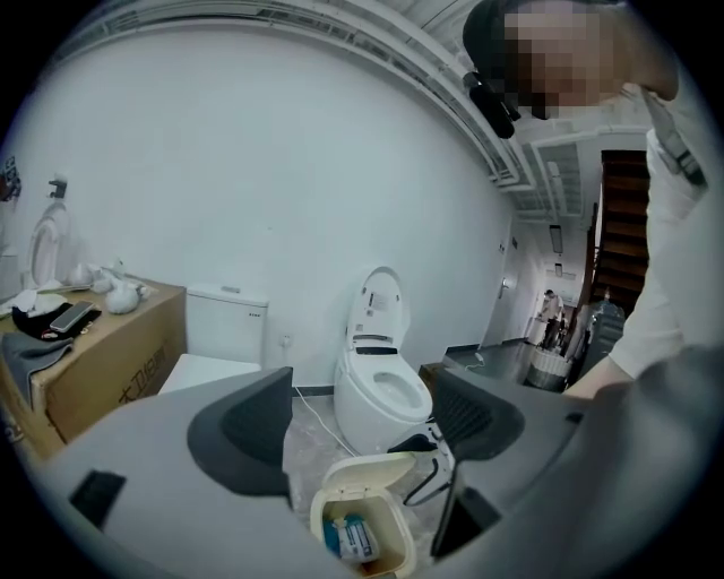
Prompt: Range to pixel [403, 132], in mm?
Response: 1006 mm.

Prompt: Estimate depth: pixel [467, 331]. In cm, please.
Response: 186.2 cm.

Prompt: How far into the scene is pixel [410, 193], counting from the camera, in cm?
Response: 112.6 cm.

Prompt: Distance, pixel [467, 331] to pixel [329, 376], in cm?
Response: 168.8 cm.

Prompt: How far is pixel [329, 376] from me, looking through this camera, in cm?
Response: 110.1 cm.

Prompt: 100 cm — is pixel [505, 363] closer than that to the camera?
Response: No.

